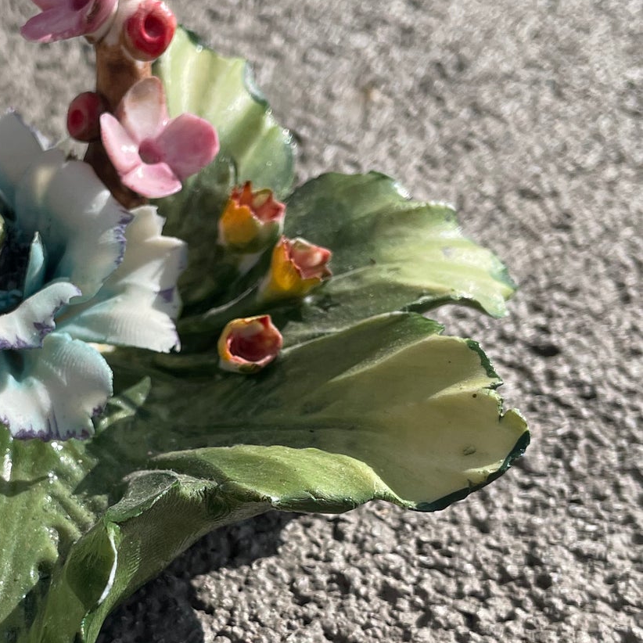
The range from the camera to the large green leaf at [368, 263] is 30.9 centimeters.
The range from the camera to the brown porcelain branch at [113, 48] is 28.8 centimeters.
